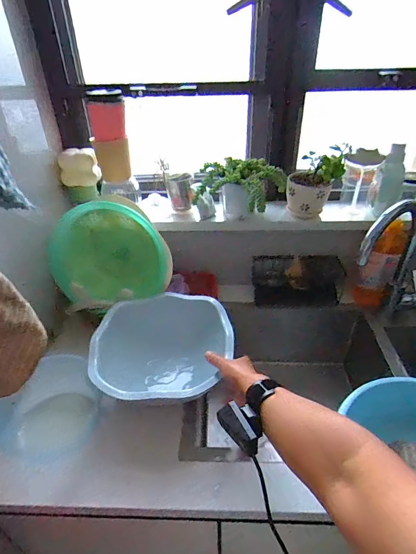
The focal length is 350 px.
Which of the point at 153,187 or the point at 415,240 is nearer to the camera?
the point at 415,240

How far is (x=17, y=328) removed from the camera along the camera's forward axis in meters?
0.527

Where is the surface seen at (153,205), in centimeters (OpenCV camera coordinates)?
(-14.2, -18.8, 90.1)

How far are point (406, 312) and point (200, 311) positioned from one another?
517 millimetres

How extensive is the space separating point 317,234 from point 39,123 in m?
0.737

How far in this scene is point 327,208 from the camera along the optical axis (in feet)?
2.926

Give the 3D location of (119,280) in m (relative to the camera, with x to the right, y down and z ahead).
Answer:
(-0.235, 0.009, 0.913)

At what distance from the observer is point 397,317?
2.865 feet

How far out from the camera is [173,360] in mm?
741

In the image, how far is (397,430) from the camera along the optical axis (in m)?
0.631

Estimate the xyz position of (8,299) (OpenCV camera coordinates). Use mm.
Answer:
(-304, 35, 526)

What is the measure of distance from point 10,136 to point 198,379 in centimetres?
71.5

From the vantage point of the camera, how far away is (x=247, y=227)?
93.3 cm

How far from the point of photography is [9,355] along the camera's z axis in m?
0.535

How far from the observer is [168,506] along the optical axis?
0.583 metres

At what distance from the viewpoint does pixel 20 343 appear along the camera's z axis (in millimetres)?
540

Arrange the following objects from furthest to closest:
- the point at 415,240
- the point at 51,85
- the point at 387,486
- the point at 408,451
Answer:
the point at 51,85 > the point at 415,240 > the point at 408,451 > the point at 387,486

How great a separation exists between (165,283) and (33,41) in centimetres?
59.8

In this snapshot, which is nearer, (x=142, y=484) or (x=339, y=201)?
(x=142, y=484)

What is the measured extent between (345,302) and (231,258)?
1.082ft

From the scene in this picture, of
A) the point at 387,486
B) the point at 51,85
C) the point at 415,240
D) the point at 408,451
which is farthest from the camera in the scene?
the point at 51,85

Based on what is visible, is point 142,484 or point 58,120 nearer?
point 142,484

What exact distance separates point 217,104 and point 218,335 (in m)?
0.646
